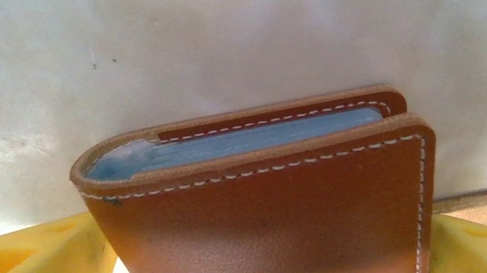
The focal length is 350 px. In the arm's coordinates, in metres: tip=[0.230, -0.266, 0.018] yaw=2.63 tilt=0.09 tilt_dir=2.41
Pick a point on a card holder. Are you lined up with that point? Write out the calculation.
Card holder: at (292, 205)
Where the gripper would land: (268, 229)
Offset right in the picture ≈ 0.003 m
Offset up in the picture ≈ 0.023 m
Picture right, in the arm's axes = (cos(yaw), sin(yaw)) = (cos(2.63), sin(2.63)) = (-0.872, 0.490)
Picture up, in the arm's axes = (-sin(yaw), cos(yaw)) = (-0.490, -0.872)
Move = offset right · picture right + offset up · picture up = 0.003 · (-0.872, 0.490) + 0.023 · (-0.490, -0.872) = (-0.014, -0.019) m
New position = tip + move = (0.230, -0.266) + (-0.014, -0.019) = (0.216, -0.285) m
Distance to move = √((-0.014)² + (-0.019)²) = 0.024 m
Lined up (within 0.02 m)? 0.024 ≥ 0.02, so no
